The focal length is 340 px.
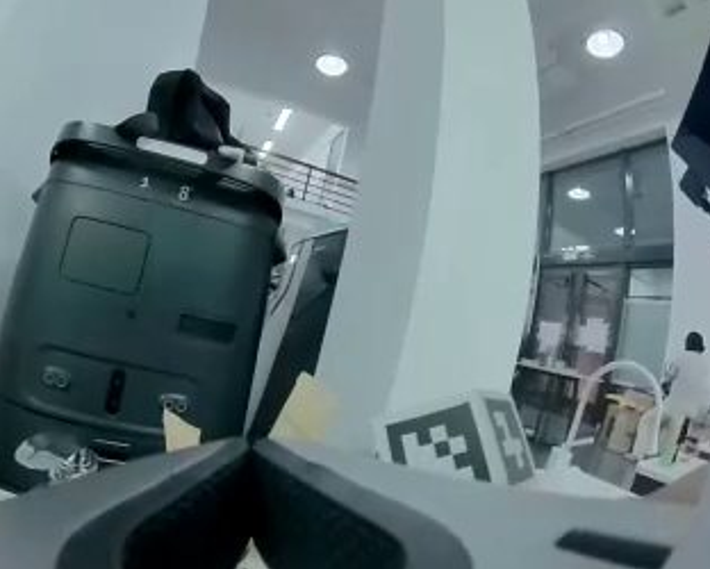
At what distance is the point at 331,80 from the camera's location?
17.485 ft

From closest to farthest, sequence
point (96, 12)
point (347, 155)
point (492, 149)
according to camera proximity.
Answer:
point (492, 149)
point (96, 12)
point (347, 155)

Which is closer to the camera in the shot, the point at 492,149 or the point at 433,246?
the point at 433,246

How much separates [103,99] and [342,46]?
4.829m

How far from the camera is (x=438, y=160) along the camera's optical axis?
17.31 inches

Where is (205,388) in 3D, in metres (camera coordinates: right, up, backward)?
(-0.282, -0.208, -0.609)

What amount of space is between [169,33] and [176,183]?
65.02 inches

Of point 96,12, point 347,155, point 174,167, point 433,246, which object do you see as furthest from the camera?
point 347,155

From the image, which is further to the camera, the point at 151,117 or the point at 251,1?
the point at 251,1

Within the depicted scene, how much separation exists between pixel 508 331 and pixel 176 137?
0.697 meters

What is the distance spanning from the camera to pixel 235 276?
646 mm

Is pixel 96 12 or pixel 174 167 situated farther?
pixel 96 12

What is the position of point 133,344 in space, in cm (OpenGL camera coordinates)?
(-39.5, -11.5, -52.9)

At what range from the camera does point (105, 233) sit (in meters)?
0.505

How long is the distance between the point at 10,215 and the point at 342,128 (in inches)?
255.16

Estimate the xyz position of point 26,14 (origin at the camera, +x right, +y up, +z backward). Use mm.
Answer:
(-610, 565, -365)

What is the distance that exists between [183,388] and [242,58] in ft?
19.486

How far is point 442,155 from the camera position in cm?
44.3

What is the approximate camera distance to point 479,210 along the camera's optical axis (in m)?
0.466

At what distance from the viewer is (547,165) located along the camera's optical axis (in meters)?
6.128

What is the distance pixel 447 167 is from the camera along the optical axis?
0.446 metres

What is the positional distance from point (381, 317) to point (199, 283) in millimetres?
352

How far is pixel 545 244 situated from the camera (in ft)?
20.644
